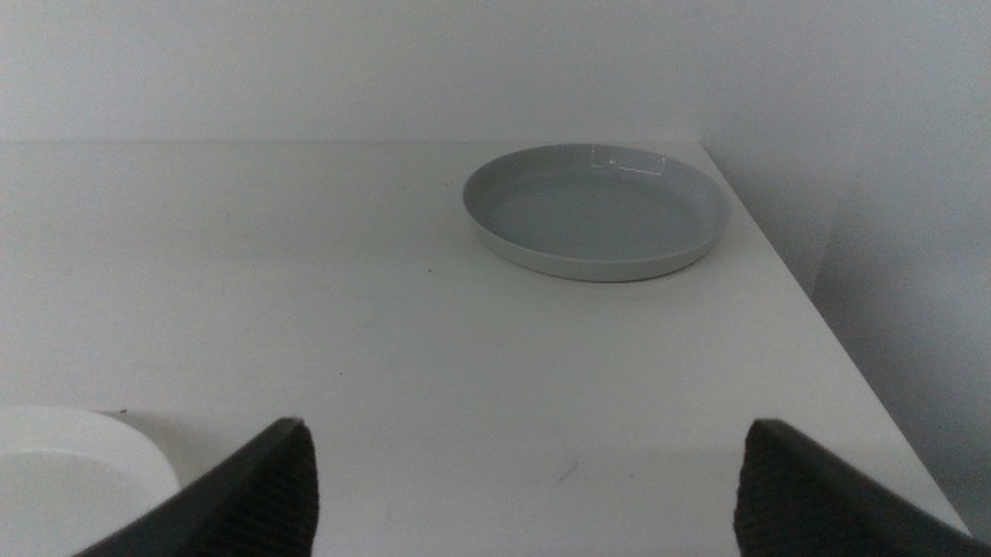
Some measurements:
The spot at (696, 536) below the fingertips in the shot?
Yes.

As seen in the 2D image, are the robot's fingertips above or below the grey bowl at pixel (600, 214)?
The robot's fingertips appear below the grey bowl at pixel (600, 214) in the 2D image.

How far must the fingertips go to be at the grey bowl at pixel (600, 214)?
It's 40.9 cm.

